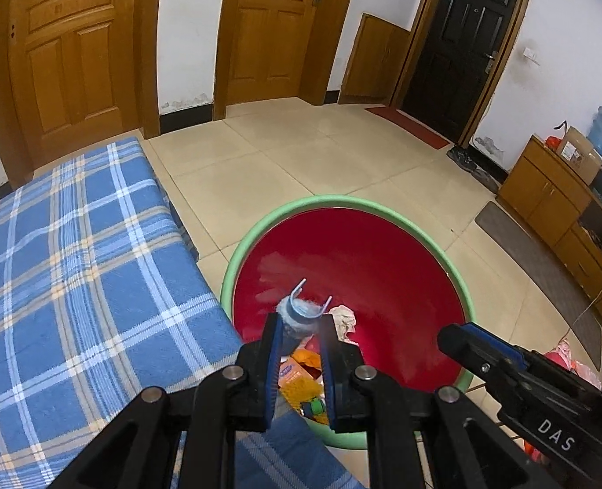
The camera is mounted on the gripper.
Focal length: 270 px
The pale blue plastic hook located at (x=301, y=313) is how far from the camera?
about 12.7 cm

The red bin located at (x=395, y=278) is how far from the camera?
about 32.8 cm

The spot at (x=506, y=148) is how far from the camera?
about 171.8 cm

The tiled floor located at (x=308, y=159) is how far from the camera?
about 139.2 cm

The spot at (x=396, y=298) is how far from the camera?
about 34.3 cm

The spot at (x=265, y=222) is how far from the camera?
about 25.5 cm

